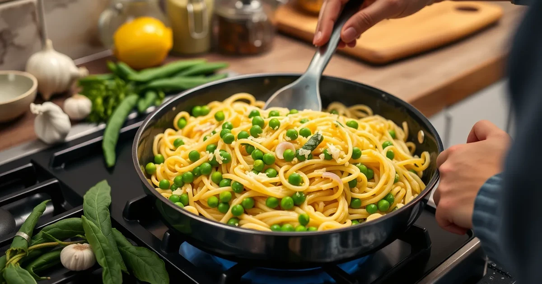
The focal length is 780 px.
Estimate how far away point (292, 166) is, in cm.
73.9
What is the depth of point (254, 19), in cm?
109.6
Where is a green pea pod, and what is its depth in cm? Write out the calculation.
Pixel: (182, 82)
Edges: (144, 87), (226, 76)
Size in pixels = √((226 − 144)² + (87 − 76)²) = 83 px
Real size ≈ 10.5 cm
Depth = focal length × real size / size in pixels = 780 × 10.5 / 83 = 98.7 cm
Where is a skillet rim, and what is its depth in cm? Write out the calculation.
Pixel: (273, 233)
Edges: (132, 154), (437, 170)
Size in pixels = √((437 − 132)² + (170 − 154)²) = 305 px
Real size ≈ 27.0 cm
Depth = focal length × real size / size in pixels = 780 × 27.0 / 305 = 69.0 cm
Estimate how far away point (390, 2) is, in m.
0.83
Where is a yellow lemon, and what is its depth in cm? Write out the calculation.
Pixel: (142, 42)
Edges: (114, 48), (172, 36)
Size in pixels = √((172 − 114)² + (48 − 36)²) = 59 px
Real size ≈ 7.9 cm
Depth = focal length × real size / size in pixels = 780 × 7.9 / 59 = 104.4 cm
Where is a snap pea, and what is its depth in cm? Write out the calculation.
Pixel: (163, 70)
Edges: (129, 79), (205, 59)
Size in pixels = √((205 − 129)² + (79 − 59)²) = 79 px
Real size ≈ 10.0 cm
Depth = focal length × real size / size in pixels = 780 × 10.0 / 79 = 98.7 cm
